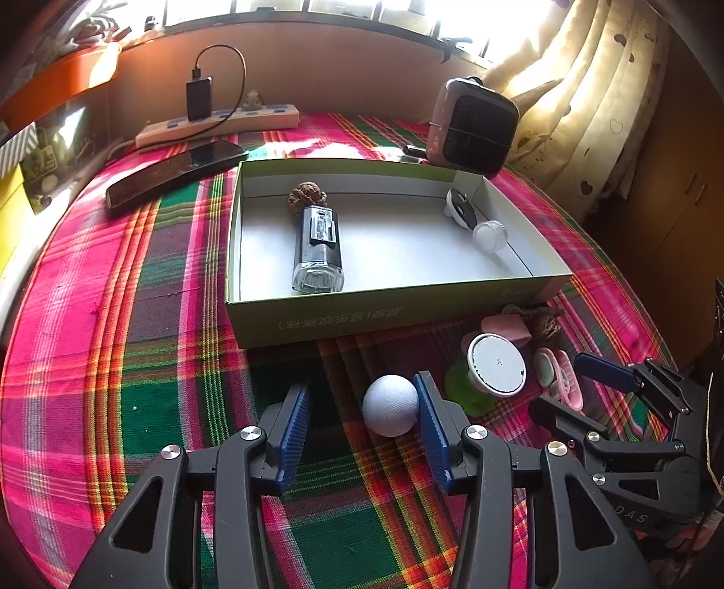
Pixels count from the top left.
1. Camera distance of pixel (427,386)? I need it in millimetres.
105 mm
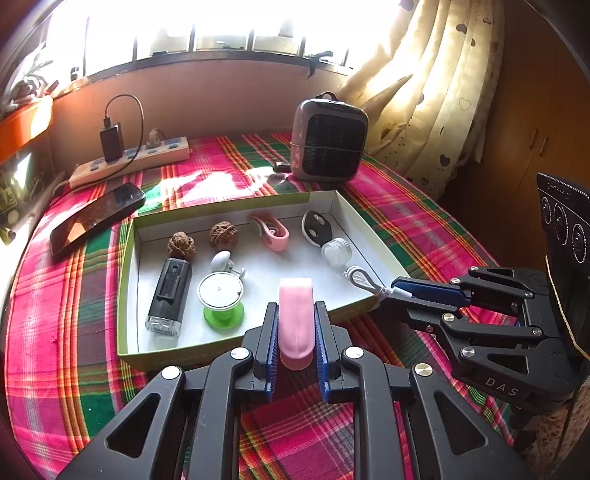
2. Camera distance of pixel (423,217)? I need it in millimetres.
350 mm
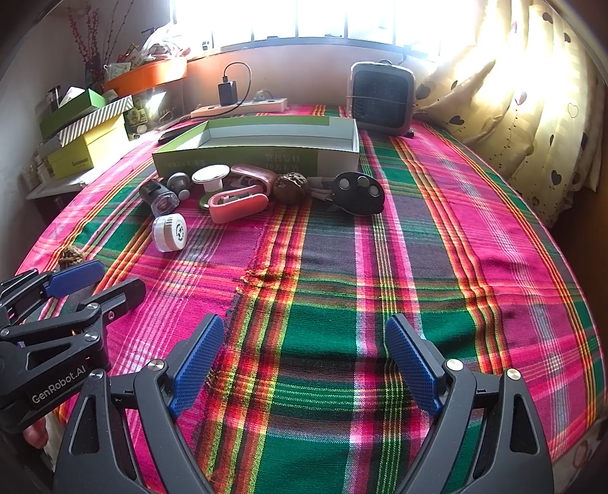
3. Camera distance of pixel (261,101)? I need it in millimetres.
493 mm
